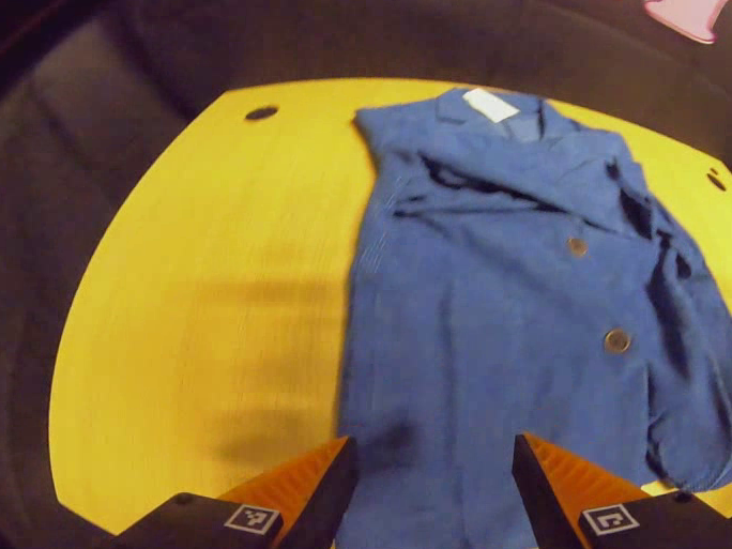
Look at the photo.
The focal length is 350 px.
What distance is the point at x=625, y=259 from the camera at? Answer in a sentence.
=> From where the picture was taken, the point at x=625, y=259 is about 23.6 centimetres away.
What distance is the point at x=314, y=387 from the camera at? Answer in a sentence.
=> From where the picture was taken, the point at x=314, y=387 is about 23.0 centimetres away.
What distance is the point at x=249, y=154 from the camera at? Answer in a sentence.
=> From where the picture was taken, the point at x=249, y=154 is about 42.0 centimetres away.
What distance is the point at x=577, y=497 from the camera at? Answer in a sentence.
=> From where the picture was taken, the point at x=577, y=497 is about 6.6 centimetres away.
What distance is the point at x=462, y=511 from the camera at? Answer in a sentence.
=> From where the picture was taken, the point at x=462, y=511 is about 15.8 centimetres away.
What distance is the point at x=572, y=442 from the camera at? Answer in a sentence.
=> From where the picture was taken, the point at x=572, y=442 is about 16.6 centimetres away.
